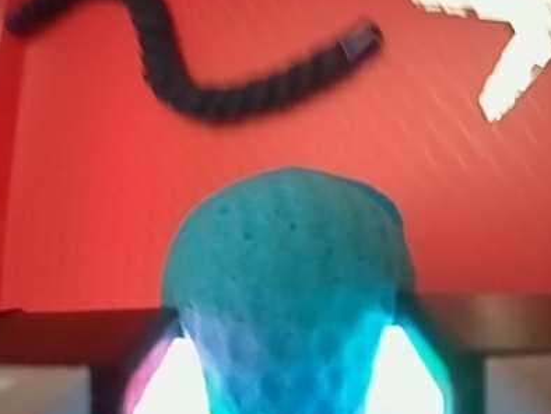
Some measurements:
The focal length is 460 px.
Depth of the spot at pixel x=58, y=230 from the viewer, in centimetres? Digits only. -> 24.4
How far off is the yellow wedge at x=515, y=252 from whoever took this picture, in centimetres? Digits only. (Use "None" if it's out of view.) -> None
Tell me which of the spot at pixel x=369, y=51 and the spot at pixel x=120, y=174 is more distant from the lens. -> spot at pixel x=120, y=174
